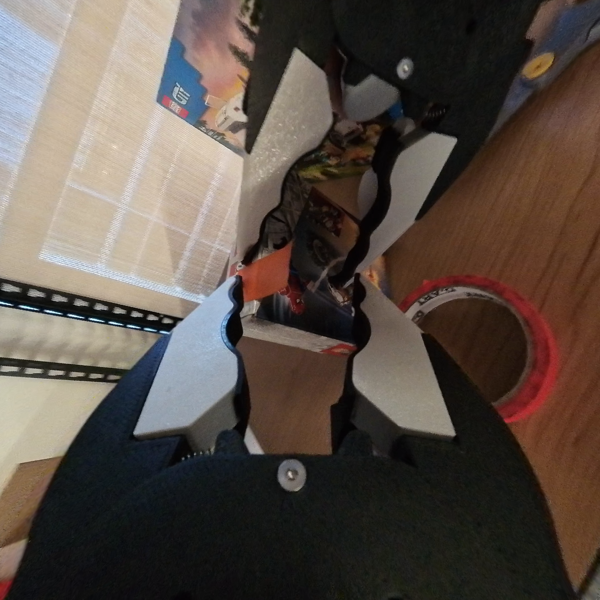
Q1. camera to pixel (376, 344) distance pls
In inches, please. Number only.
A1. 3.4

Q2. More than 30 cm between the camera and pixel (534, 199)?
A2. No.

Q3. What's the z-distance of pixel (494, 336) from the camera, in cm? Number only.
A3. 17.1

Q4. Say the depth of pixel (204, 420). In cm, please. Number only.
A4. 6.4

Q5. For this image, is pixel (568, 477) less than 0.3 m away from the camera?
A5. Yes.

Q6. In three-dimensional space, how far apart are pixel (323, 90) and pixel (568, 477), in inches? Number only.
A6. 8.6

